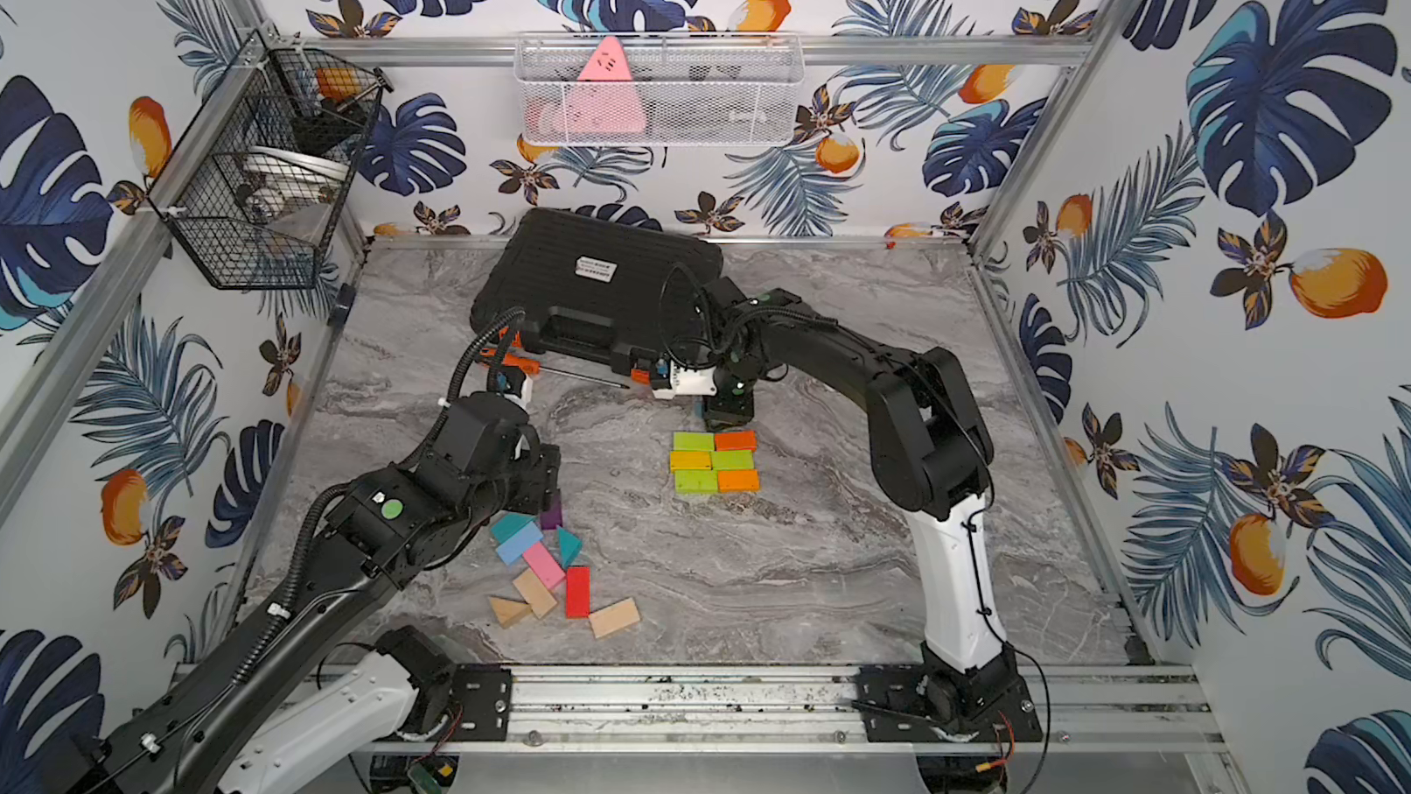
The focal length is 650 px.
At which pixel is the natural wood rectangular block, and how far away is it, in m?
(605, 620), 0.815 m
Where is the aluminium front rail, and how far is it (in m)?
(556, 708), 0.771 m
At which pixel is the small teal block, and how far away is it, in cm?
(569, 548), 86.1 cm
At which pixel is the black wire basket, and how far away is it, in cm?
(257, 193), 84.7 cm
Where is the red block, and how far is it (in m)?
(578, 577), 0.848 m
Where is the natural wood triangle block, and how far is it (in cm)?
(506, 610), 81.1 cm
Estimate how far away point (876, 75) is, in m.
1.003
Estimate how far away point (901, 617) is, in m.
0.828
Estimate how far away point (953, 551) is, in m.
0.606
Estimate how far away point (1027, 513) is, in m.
0.913
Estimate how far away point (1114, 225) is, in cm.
92.4
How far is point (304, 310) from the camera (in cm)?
110.2
